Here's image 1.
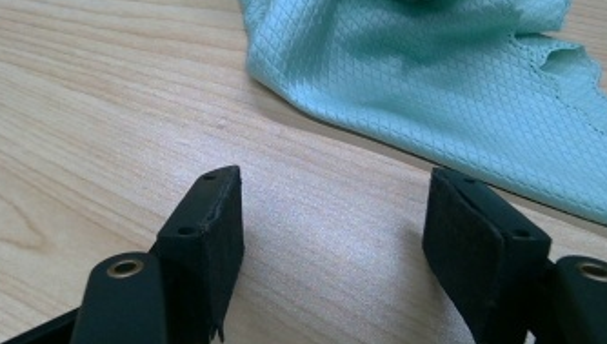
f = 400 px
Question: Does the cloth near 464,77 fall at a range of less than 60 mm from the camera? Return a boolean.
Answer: False

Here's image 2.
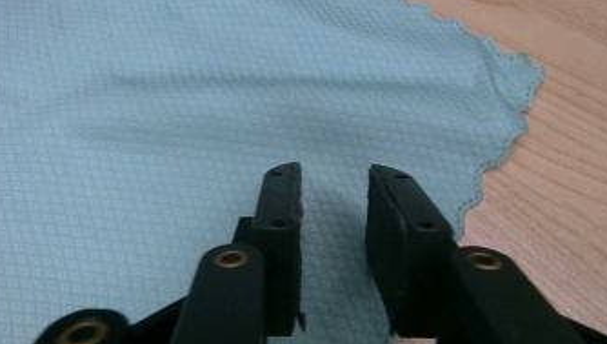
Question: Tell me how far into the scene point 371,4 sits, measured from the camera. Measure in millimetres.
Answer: 150 mm

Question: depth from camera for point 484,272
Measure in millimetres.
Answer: 65 mm

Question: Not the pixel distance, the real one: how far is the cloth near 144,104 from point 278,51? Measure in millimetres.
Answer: 49 mm

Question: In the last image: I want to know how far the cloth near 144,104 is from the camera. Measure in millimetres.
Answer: 128 mm

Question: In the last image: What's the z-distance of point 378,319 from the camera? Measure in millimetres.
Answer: 102 mm

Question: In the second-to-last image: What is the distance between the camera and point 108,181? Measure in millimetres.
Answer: 118 mm

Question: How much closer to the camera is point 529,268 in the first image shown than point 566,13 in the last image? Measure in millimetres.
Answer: 85 mm

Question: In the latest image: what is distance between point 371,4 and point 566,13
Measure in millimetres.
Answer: 74 mm

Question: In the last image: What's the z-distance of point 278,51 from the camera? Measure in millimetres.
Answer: 139 mm

